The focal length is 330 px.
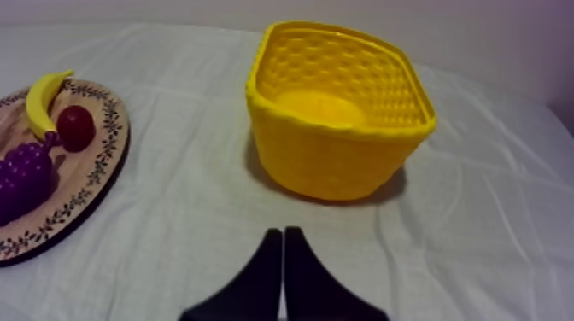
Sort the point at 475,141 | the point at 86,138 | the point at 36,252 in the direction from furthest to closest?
the point at 475,141
the point at 86,138
the point at 36,252

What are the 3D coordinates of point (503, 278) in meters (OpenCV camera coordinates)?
(0.230, 0.130, 0.301)

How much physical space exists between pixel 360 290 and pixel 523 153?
41.6 cm

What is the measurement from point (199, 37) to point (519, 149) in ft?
2.00

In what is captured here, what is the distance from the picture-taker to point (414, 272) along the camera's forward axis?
0.971 ft

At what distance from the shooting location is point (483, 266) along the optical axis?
309 mm

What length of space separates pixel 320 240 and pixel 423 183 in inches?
6.37

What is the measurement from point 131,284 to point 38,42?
0.59 metres

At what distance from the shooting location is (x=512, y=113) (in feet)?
1.89

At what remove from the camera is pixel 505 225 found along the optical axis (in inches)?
14.07

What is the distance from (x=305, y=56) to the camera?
17.09 inches

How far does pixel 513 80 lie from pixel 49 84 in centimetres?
89.5

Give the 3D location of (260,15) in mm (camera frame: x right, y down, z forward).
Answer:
(-70, -280, 590)

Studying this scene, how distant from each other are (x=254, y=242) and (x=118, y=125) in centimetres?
21.7

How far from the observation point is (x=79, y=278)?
0.759 feet

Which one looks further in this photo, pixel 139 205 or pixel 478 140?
pixel 478 140

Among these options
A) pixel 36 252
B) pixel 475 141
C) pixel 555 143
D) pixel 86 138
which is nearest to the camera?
pixel 36 252

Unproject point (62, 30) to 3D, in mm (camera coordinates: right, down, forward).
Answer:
(-502, -283, 541)

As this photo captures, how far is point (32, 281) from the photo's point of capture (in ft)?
0.70

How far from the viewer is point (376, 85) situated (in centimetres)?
43.5

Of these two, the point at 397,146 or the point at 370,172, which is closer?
the point at 397,146

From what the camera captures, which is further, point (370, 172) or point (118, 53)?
point (118, 53)

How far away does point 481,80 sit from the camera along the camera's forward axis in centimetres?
64.0
